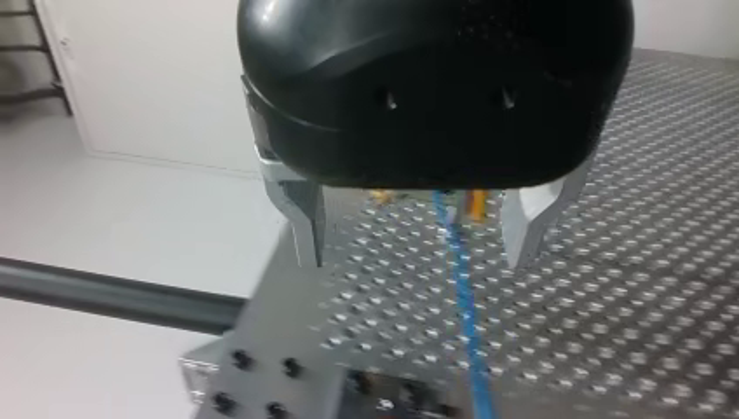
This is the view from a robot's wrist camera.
Input: checking depth order, the surface at 81,144 or the surface at 2,196 nearer the camera?
A: the surface at 81,144
B: the surface at 2,196
Output: B
Input: is the surface at 77,98 further away than 8 feet from cam
A: No
B: Yes
Output: A
Input: Give the depth of the surface at 30,42 relative to the camera.
A: 10.9 feet
B: 5.8 feet
C: 20.5 feet
Output: B
Input: How far is the surface at 678,369 from where the picture was taken?
A: 2.1 feet
B: 1.1 feet
Output: B
Input: In this image, is the surface at 14,54 over 3 feet away from the camera?
A: Yes
B: No
Output: A
Input: Where along the depth axis is the surface at 114,262, counting from the camera?
A: 2.4 feet
B: 4.5 feet
Output: B
